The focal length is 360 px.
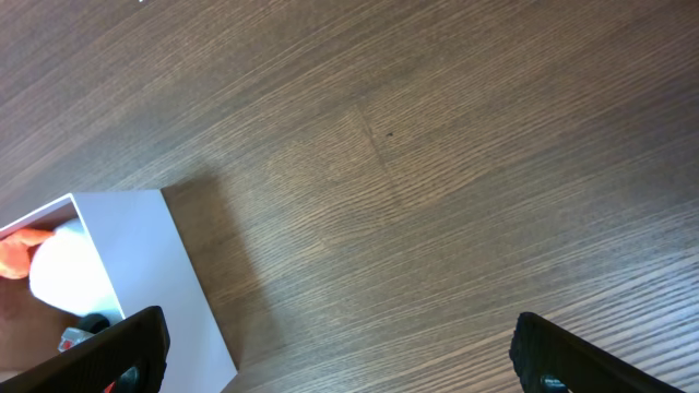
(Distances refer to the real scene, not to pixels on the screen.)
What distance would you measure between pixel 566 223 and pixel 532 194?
3.4cm

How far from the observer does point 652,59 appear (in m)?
0.259

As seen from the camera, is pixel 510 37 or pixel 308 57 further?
pixel 308 57

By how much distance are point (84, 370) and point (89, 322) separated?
28.8cm

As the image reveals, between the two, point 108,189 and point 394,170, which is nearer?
point 394,170

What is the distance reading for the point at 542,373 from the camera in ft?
0.268

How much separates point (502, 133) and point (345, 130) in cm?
12.7

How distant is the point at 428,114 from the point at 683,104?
182mm

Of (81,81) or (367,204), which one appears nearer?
(367,204)

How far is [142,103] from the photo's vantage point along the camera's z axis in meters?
0.337

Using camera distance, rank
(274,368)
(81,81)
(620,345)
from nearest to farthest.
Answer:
(620,345)
(274,368)
(81,81)

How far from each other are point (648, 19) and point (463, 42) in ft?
0.428

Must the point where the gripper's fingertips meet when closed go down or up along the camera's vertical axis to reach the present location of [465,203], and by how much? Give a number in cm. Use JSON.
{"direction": "up", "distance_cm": 2.8}

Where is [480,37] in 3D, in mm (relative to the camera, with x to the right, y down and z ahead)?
(106, -125, 280)

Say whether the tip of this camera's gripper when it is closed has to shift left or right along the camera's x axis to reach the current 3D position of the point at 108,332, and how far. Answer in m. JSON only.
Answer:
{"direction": "left", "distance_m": 0.050}

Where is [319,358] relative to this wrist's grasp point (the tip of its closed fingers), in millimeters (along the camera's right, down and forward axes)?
(-24, 112, 222)

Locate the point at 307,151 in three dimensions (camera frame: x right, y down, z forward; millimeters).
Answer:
(-34, -38, 310)

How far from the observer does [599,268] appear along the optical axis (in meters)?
0.272

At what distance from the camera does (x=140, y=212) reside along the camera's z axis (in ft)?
0.985

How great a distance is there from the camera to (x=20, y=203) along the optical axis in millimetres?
369

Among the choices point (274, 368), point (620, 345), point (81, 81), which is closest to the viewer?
point (620, 345)

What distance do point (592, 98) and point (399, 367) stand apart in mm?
266

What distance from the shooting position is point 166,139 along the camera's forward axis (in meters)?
0.335

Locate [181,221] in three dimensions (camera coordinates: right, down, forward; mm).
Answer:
(-156, 25, 336)

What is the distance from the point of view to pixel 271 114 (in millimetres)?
315

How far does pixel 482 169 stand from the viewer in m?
0.285

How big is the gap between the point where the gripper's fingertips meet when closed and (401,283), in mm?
215
